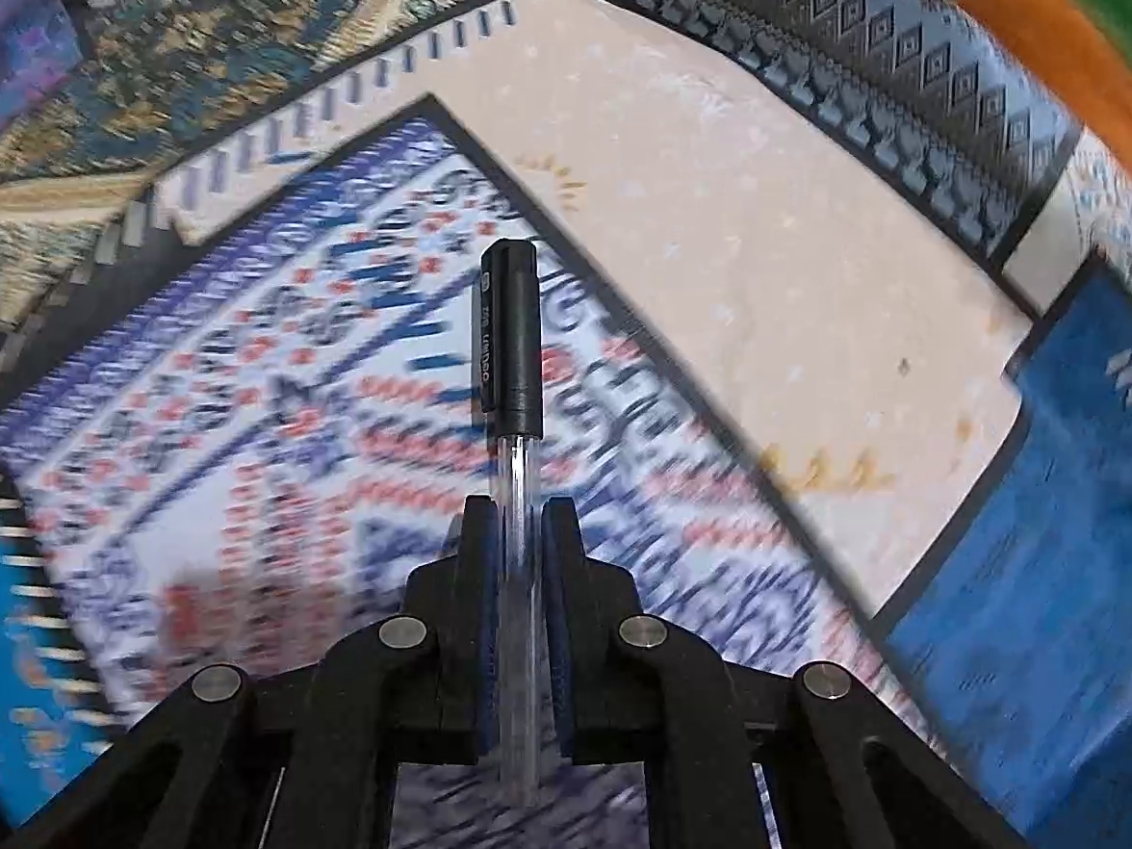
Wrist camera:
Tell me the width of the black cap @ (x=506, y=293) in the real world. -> about 14mm
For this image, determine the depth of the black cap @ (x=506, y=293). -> about 135mm
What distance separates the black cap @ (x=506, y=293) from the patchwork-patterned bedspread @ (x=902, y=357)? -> about 118mm
